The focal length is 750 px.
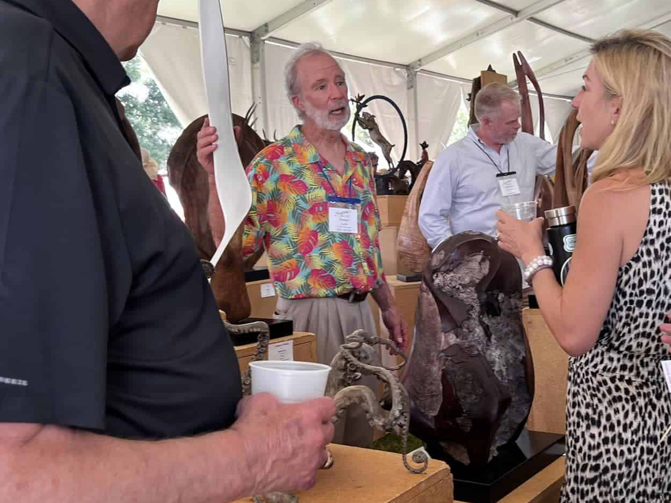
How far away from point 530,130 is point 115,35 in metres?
3.46

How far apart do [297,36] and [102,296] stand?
7543mm

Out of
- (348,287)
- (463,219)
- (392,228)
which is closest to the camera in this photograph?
(348,287)

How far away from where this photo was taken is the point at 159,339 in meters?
0.80

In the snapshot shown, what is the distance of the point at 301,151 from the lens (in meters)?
2.67

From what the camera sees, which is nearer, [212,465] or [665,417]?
[212,465]

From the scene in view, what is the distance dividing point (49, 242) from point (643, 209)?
1147mm

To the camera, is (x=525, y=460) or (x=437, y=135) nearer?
(x=525, y=460)

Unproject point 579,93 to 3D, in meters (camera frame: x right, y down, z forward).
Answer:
(0.55, -0.35, 1.63)

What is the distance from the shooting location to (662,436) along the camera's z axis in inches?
58.7

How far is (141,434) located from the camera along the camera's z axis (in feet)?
2.63

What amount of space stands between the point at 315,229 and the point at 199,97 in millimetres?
4994

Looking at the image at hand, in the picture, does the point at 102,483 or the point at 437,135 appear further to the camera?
the point at 437,135

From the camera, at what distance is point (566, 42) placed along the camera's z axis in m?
10.7

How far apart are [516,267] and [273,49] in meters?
6.49

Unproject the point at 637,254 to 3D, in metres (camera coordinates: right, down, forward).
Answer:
(0.60, 0.01, 1.45)

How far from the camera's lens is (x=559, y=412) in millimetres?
2865

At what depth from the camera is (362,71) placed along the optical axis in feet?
29.8

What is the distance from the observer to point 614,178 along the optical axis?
1.48 meters

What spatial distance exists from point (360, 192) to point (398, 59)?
722 centimetres

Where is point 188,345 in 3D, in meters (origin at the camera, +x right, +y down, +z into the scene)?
(-0.15, 0.10, 0.83)

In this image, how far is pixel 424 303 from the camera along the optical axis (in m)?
1.76

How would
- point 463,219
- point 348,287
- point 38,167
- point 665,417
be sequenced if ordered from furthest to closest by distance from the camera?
point 463,219, point 348,287, point 665,417, point 38,167
